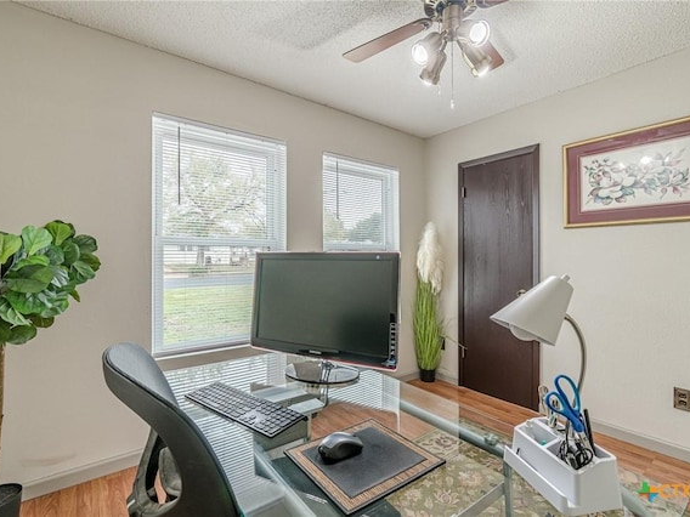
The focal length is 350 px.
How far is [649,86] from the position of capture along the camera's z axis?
7.20 feet

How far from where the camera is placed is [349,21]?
5.97 ft

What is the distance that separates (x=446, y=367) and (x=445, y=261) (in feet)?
3.41

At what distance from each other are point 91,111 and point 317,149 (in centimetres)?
145

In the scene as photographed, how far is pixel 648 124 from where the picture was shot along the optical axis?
2201 mm

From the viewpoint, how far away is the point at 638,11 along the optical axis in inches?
68.0

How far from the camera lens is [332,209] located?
2.96 m

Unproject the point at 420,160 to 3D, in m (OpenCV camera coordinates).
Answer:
(0.79, -1.02, 3.61)

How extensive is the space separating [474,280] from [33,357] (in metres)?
3.09

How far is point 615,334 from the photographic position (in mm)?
2337

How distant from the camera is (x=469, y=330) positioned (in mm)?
3212

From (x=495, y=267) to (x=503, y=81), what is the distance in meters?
1.46

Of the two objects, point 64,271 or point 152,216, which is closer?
point 64,271

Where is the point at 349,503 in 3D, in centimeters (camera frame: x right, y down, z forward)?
(1, 56, 80)

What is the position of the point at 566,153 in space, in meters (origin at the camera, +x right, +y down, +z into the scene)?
(1.66, -0.78, 2.57)

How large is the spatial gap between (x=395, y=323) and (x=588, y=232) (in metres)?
1.97

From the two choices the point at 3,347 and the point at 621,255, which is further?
the point at 621,255

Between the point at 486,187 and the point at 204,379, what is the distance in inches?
106

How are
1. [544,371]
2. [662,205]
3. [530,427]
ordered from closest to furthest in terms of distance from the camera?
1. [530,427]
2. [662,205]
3. [544,371]

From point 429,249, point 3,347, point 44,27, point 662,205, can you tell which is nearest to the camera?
point 3,347

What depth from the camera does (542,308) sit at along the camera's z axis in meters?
0.89

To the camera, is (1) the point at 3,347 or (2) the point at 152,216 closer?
(1) the point at 3,347

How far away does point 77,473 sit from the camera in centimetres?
186
